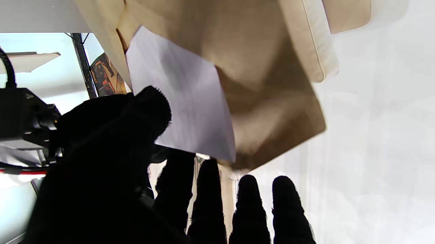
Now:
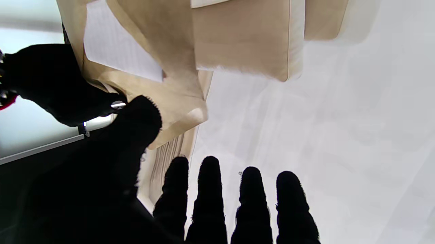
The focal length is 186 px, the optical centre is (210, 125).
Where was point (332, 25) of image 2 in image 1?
[360, 11]
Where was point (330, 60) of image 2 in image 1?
[369, 47]
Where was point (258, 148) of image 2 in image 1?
[309, 159]
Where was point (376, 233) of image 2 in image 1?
out of view
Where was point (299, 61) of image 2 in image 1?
[332, 57]
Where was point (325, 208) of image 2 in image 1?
[414, 212]
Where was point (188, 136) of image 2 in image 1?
hidden
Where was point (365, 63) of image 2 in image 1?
[414, 39]
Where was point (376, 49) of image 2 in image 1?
[423, 21]
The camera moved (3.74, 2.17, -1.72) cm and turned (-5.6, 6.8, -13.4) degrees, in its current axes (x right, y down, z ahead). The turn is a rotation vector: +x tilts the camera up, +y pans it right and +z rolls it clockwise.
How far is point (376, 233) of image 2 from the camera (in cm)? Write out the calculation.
In image 1: out of view, so can't triangulate
Estimated depth ≈ 36.8 cm
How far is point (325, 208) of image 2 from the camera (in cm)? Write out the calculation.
In image 1: (414, 212)
Lens distortion: too large to triangulate
Estimated depth ≈ 41.9 cm
